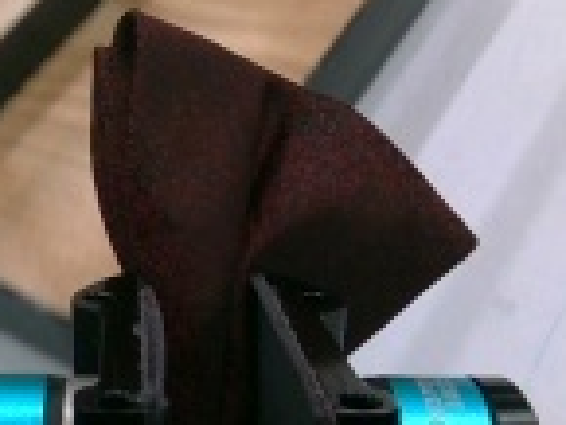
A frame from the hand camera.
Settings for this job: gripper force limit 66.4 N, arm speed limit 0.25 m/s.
[request] Between the spot at pixel (154, 333) and the spot at pixel (173, 72), which is further from where the shot was taken?
[reply] the spot at pixel (173, 72)
[request] Of the spot at pixel (193, 251) and the spot at pixel (548, 107), which sits deeper in the scene?
[reply] the spot at pixel (548, 107)
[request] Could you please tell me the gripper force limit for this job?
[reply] 66.4 N
[request] Distance from the folded dark red cloth at pixel (267, 200) to the spot at pixel (173, 72)?
[reply] 0.9 inches
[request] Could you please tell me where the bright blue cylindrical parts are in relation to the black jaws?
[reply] The bright blue cylindrical parts are next to the black jaws, one on either side.
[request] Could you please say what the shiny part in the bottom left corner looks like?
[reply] A bright blue cylinder with a black end
[request] Say the depth of the folded dark red cloth at pixel (267, 200).
[reply] 4.5 inches
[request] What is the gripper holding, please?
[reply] A folded dark red cloth
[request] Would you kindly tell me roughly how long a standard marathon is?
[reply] A standard marathon is about 42.2 kilometres long.
